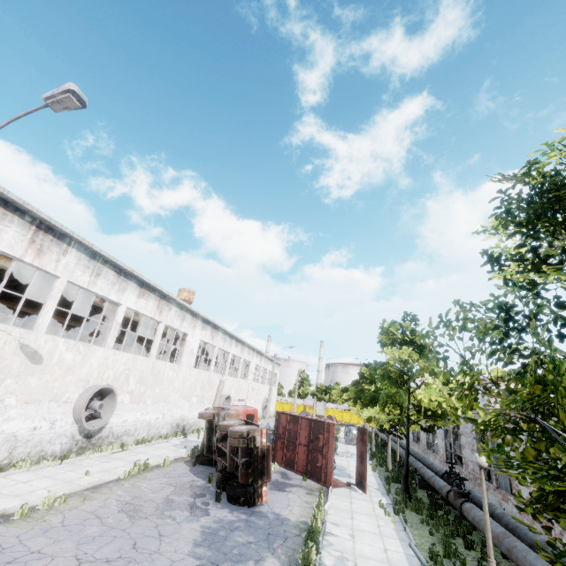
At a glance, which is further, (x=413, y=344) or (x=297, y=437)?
(x=297, y=437)

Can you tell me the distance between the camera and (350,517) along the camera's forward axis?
11500 millimetres

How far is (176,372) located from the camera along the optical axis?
22.7 meters

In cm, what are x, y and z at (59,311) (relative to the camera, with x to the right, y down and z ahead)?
(-2507, 323, 3177)

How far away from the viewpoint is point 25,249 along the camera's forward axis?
11781 mm

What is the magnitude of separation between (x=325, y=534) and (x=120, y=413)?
1358cm

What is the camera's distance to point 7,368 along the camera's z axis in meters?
11.4

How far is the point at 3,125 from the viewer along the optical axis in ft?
22.5

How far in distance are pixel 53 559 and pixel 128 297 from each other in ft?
42.0

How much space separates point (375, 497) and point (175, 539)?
34.9 feet

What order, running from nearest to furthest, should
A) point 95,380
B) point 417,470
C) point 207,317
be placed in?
point 95,380
point 417,470
point 207,317

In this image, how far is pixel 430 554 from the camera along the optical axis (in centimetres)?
899

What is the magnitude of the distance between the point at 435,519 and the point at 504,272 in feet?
40.2

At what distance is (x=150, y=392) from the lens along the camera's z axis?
19.8 meters

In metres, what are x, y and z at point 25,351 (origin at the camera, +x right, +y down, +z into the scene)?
(-10.89, 2.89, 11.95)

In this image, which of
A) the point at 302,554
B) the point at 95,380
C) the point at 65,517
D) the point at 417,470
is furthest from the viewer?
the point at 417,470

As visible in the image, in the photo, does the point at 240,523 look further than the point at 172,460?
No

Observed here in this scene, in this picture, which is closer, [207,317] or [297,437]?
[297,437]

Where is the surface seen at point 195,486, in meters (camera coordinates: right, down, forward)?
(-3.86, 9.04, 12.55)

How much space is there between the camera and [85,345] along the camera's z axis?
14.7 metres

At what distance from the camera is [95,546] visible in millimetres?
7367

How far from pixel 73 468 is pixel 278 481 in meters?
9.66

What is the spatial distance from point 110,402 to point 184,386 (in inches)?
327
